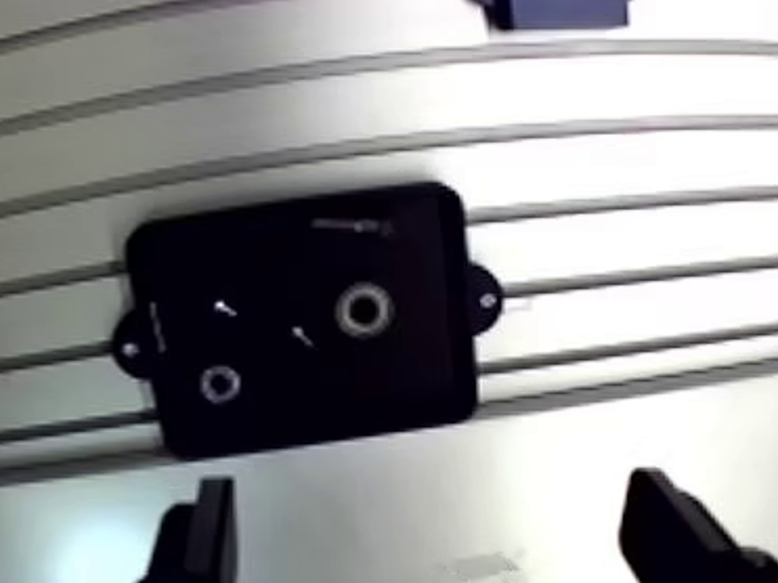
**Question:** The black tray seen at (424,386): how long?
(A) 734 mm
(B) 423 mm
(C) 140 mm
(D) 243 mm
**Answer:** (D)

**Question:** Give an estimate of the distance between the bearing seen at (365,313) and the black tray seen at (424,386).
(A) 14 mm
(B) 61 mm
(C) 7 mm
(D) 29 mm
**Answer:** (B)

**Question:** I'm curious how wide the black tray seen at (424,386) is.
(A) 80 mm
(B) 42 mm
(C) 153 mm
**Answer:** (C)

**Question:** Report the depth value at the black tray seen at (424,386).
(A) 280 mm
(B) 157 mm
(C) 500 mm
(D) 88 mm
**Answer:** (C)

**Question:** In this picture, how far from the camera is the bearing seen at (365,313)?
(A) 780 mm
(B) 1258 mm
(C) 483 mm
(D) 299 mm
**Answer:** (C)

